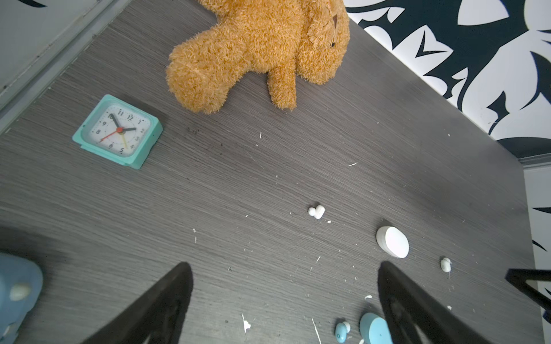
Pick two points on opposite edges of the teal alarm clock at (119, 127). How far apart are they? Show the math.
Real size: about 6.2 cm
Opposite edges: (105, 157), (131, 105)
Size in pixels = sqrt((131 - 105)^2 + (157 - 105)^2) = 58 px
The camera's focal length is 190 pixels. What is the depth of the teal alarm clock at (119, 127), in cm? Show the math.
Distance = focal length * real size / size in pixels = 190 * 6.2 / 58 = 20.3 cm
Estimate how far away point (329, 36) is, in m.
0.288
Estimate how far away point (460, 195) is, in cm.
49.0
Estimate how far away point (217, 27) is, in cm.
24.5
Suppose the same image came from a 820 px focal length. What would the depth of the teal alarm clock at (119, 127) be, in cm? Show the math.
Distance = focal length * real size / size in pixels = 820 * 6.2 / 58 = 87.7 cm
